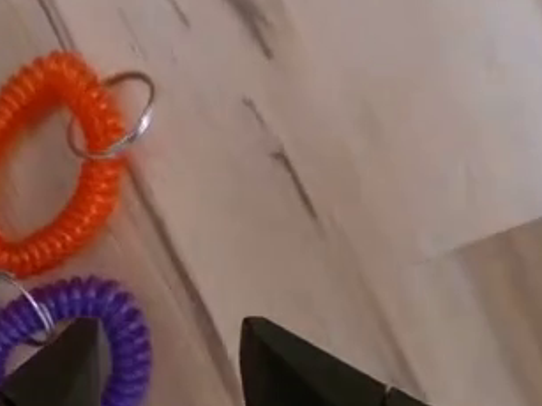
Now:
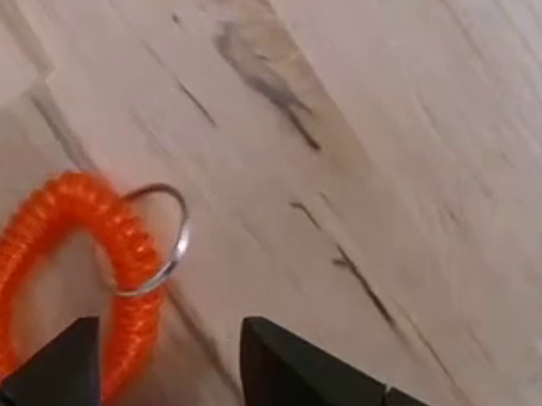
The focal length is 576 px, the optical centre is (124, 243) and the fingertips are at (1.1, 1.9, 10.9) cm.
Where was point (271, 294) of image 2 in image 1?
[214, 180]
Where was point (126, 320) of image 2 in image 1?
[90, 181]
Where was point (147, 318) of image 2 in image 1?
[109, 182]
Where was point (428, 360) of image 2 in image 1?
[340, 251]
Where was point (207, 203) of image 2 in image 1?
[172, 93]
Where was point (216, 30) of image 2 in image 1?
out of view
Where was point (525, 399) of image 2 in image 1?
[406, 284]
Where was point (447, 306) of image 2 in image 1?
[357, 200]
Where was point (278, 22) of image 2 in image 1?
out of view
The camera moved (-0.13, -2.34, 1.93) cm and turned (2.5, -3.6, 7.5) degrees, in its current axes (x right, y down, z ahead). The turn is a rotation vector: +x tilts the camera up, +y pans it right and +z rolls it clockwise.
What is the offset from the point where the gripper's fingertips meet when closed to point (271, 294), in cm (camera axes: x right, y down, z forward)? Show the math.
Match in image 1: (214, 180)
Lens distortion: small
With the camera's turn undone = (214, 180) rotated by (-2.5, 3.6, -7.5) degrees = (243, 191)
Shift in y = 191 - 294 = -103 px
Pixels from centre = 191 - 243 = -52 px
Depth = (focal length × move down - pixels from centre × move ahead) / shift = (576 × (-2.34) - (-52) × 1.93) / (-103) = (-1347.84 - (-100.36)) / (-103) = -1247.48 / (-103) = 12.1 cm
Right of the camera = (x - centre x) × depth / focal length = (271 - 124) × 12.1 / 576 = 3.1 cm
Down from the camera = (y - centre y) × depth / focal length = (294 - 243) × 12.1 / 576 = 1.1 cm
From the fingertips = (right, down, depth) - fingertips = (3.1, 1.1, 12.1) - (1.1, 1.9, 10.9) = (2.0, -0.8, 1.2) cm
Between the fingers? maybe
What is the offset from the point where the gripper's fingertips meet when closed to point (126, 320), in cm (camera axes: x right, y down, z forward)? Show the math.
Match in image 1: (90, 181)
Lens distortion: small
With the camera's turn undone = (90, 181) rotated by (-2.5, 3.6, -7.5) degrees = (120, 209)
Shift in y = 209 - 320 = -111 px
Pixels from centre = 209 - 243 = -34 px
Depth = (focal length × move down - pixels from centre × move ahead) / shift = (576 × (-2.34) - (-34) × 1.93) / (-111) = (-1347.84 - (-65.62)) / (-111) = -1282.22 / (-111) = 11.6 cm
Right of the camera = (x - centre x) × depth / focal length = (126 - 124) × 11.6 / 576 = 0.0 cm
Down from the camera = (y - centre y) × depth / focal length = (320 - 243) × 11.6 / 576 = 1.6 cm
From the fingertips = (right, down, depth) - fingertips = (0.0, 1.6, 11.6) - (1.1, 1.9, 10.9) = (-1.1, -0.3, 0.7) cm
Between the fingers? maybe
